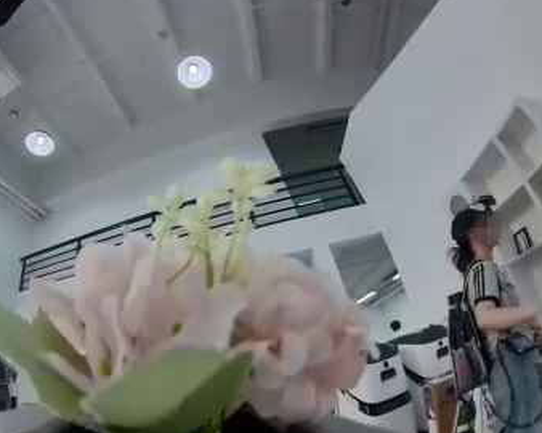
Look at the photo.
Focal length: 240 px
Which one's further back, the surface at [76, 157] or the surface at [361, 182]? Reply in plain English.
The surface at [76, 157] sits farther back.
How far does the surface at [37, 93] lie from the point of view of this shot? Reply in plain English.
Its depth is about 3.20 m.
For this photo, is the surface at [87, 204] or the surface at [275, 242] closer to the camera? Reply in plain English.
The surface at [275, 242] sits closer.
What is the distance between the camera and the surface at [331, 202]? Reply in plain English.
Roughly 3.93 m.
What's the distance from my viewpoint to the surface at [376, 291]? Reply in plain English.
Depth: 7.03 m.
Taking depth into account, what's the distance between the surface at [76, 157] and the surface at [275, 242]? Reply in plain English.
Estimated: 5.03 m.
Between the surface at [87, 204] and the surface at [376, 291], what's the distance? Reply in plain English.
My estimate is 7.71 m.
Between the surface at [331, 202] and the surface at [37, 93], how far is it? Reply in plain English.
It comes to 5.75 m.
